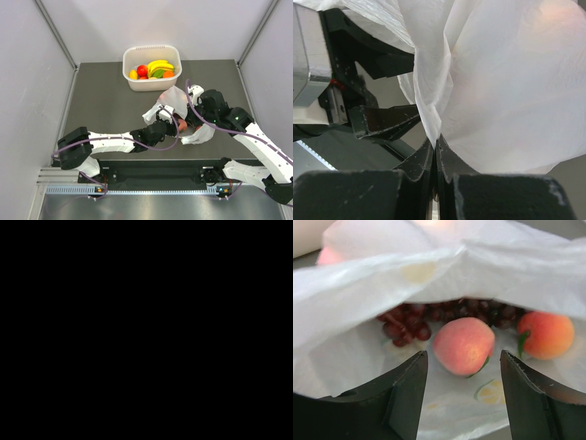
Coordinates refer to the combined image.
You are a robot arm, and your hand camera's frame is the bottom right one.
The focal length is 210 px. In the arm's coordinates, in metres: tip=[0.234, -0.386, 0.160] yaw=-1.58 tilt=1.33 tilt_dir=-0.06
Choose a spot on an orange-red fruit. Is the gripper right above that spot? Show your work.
Orange-red fruit: at (546, 334)
Where the gripper would land: (443, 389)
Error right in the picture ≈ 0.126 m
Error up in the picture ≈ 0.062 m
Picture right, in the arm's axes = (cos(yaw), sin(yaw)) = (cos(-1.58), sin(-1.58)) = (-0.009, -1.000)
Picture up, in the arm's axes = (-sin(yaw), cos(yaw)) = (1.000, -0.009)
Move = error right · picture right + error up · picture up = 0.126 · (-0.009, -1.000) + 0.062 · (1.000, -0.009) = (0.061, -0.127) m
Goal = tip + move = (0.234, -0.386) + (0.061, -0.127) = (0.295, -0.513) m
Length of the move = √(0.061² + (-0.127)²) = 0.141 m
Lined up (within 0.02 m)? 0.141 ≥ 0.02, so no
